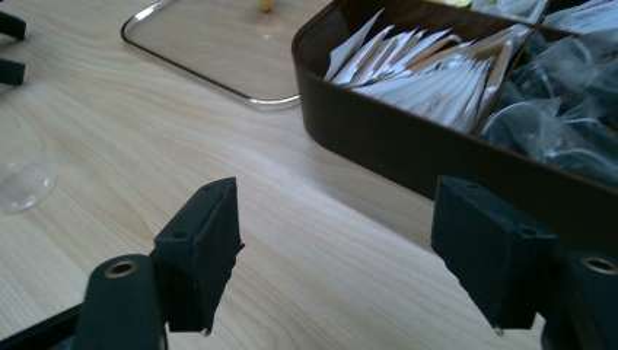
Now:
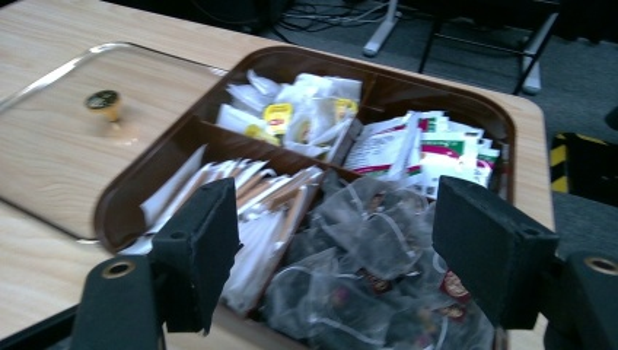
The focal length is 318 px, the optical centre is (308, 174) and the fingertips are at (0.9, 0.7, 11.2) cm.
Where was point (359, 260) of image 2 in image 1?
[600, 106]
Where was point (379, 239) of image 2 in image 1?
out of view
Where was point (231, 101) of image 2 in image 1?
out of view
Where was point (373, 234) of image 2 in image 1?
[612, 82]
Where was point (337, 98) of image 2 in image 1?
out of view
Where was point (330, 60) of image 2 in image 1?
out of view
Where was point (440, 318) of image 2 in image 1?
out of view
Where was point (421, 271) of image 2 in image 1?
out of view
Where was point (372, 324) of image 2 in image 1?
out of view
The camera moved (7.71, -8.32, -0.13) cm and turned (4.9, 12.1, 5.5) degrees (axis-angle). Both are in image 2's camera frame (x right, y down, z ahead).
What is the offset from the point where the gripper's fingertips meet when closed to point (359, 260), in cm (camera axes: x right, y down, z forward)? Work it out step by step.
Same point in image 1: (600, 106)
Lens distortion: small
Corrected for the turn = (600, 106) rotated by (-4.9, -12.1, -5.5) degrees = (487, 121)
Disparity in y = 121 - 260 = -139 px
Pixels from centre = 121 - 174 = -53 px
Depth = (focal length * move down - pixels from centre * move ahead) / disparity = (318 * (-8.32) - (-53) * (-0.13)) / (-139) = (-2645.76 - 6.89) / (-139) = -2652.65 / (-139) = 19.1 cm
Right of the camera = (x - centre x) * depth / focal length = (359 - 308) * 19.1 / 318 = 3.1 cm
Down from the camera = (y - centre y) * depth / focal length = (260 - 174) * 19.1 / 318 = 5.2 cm
Offset = (right, down, depth) - fingertips = (3.1, 5.2, 19.1) - (0.9, 0.7, 11.2) = (2.2, 4.5, 7.9) cm
Between the fingers? no
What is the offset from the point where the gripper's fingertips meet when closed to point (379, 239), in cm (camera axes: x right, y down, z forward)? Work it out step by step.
Same point in image 1: out of view, so can't triangulate
Estimated depth: about 19.6 cm
Right of the camera = (x - centre x) * depth / focal length = (379 - 308) * 19.6 / 318 = 4.4 cm
Down from the camera = (y - centre y) * depth / focal length = (239 - 174) * 19.6 / 318 = 4.0 cm
Offset = (right, down, depth) - fingertips = (4.4, 4.0, 19.6) - (0.9, 0.7, 11.2) = (3.5, 3.3, 8.4) cm
Between the fingers? no
